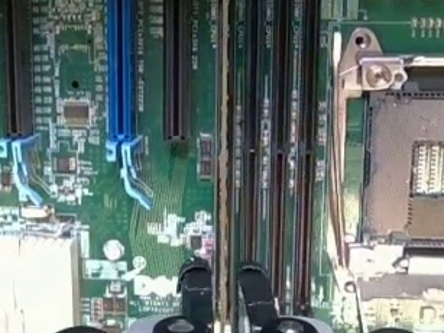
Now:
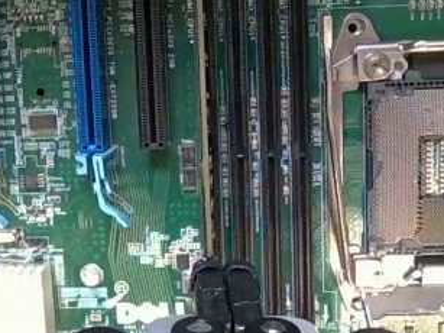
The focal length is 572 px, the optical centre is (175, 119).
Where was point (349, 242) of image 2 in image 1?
[345, 232]
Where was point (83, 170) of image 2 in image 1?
[112, 157]
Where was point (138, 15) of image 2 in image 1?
[167, 20]
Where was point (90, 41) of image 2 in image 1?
[123, 41]
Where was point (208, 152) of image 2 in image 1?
[225, 147]
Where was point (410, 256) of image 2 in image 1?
[399, 247]
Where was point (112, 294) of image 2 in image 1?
[130, 268]
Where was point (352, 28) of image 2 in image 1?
[359, 41]
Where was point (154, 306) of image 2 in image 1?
[167, 280]
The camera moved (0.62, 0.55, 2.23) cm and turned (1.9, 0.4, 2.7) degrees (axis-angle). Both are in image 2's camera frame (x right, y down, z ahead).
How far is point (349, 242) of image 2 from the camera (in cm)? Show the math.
Same point in image 1: (345, 232)
Lens distortion: small
With the camera's turn undone = (345, 232) rotated by (-1.9, -0.4, -2.7) degrees = (347, 243)
Parallax in x = 347 - 349 = -2 px, too small to triangulate
Depth by eye ≈ 19.2 cm
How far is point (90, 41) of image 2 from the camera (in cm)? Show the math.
Same point in image 1: (123, 41)
Lens distortion: small
With the camera's turn undone = (123, 41) rotated by (-1.9, -0.4, -2.7) degrees = (116, 63)
Parallax in x = 116 - 90 = 26 px
Pixels from centre = 116 - 175 = -59 px
Depth = (focal length × move right - pixels from centre × move ahead) / parallax = (572 × 0.62 - (-59) × 2.23) / 26 = (354.64 - (-131.57)) / 26 = 486.21 / 26 = 18.7 cm
